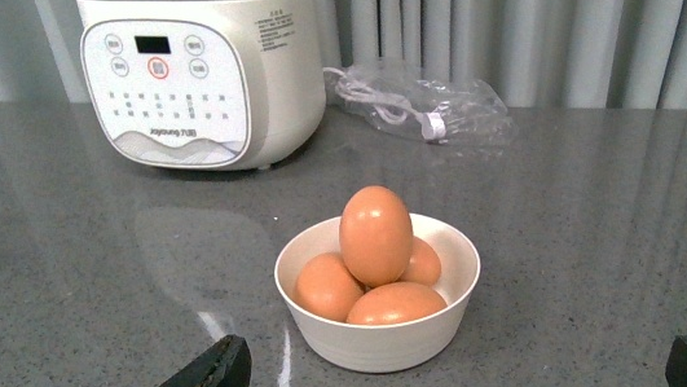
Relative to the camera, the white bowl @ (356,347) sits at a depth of 27 centimeters.
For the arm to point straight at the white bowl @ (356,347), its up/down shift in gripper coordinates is 12 centimeters down.
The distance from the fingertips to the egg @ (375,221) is 19 centimeters.
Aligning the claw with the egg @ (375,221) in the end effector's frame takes 3 centimeters left and 7 centimeters down.
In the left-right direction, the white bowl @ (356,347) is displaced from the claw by 4 centimeters left.
